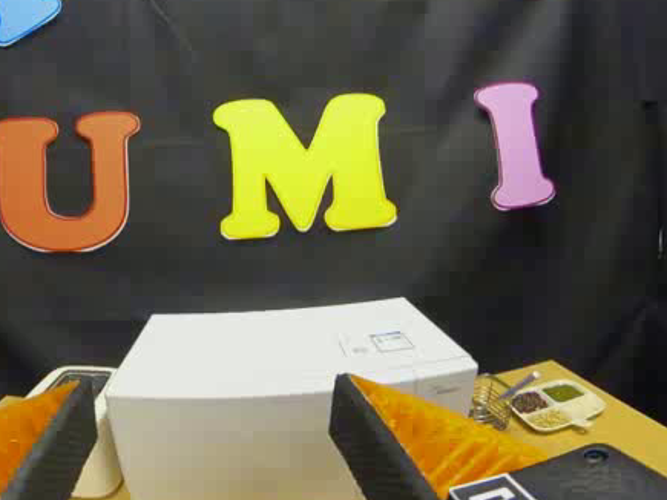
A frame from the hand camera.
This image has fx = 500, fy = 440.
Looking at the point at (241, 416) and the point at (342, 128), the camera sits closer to the point at (241, 416).
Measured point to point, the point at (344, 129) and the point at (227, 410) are 66.4 centimetres apart.
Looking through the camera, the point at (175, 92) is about 85.1 centimetres away.
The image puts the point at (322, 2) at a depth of 88.4 centimetres.
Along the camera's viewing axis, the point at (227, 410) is 47.6 centimetres out.
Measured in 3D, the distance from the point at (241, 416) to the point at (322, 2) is 87.1 centimetres.
